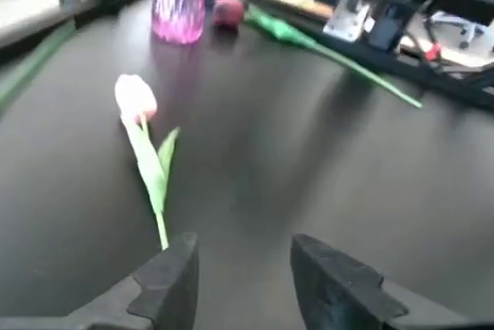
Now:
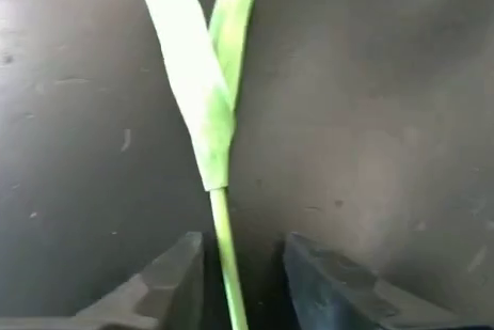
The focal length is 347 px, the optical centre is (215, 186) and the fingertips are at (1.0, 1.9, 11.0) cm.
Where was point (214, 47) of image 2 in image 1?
[160, 159]
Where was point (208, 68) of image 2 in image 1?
[155, 164]
